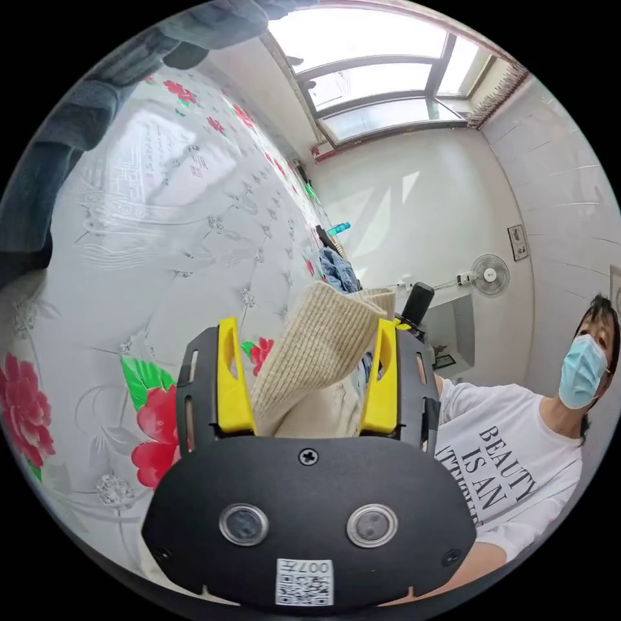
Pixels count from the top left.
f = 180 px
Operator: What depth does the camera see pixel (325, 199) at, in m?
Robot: I'd estimate 2.034 m.
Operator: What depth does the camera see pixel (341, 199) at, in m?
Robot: I'd estimate 1.980 m.
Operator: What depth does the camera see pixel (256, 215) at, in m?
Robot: I'd estimate 0.481 m.
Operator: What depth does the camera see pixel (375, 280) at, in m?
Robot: I'd estimate 2.163 m.
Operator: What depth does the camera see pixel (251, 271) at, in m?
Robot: I'd estimate 0.383 m.
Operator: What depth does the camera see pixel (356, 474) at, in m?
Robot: I'd estimate 0.041 m.
